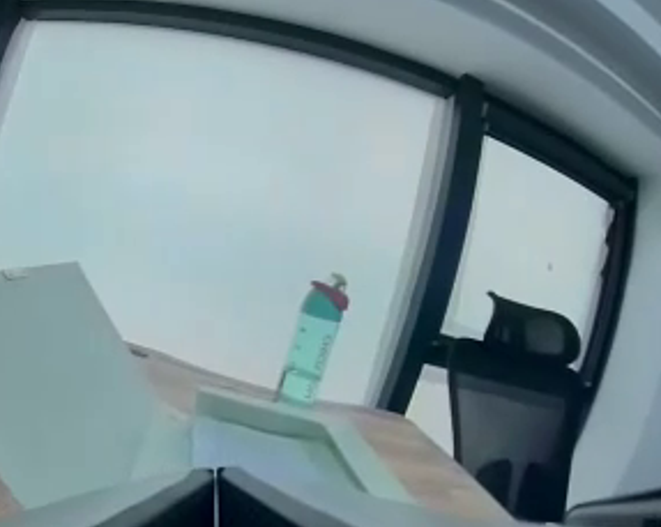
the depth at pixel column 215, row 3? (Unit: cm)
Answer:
94.9 centimetres
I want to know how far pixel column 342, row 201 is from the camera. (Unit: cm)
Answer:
111.9 centimetres
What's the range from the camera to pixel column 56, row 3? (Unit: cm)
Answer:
83.2 centimetres
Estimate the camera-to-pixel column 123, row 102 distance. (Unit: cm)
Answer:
95.0 centimetres
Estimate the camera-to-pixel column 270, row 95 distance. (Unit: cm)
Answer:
107.1 centimetres
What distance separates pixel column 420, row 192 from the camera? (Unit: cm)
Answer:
118.3 centimetres
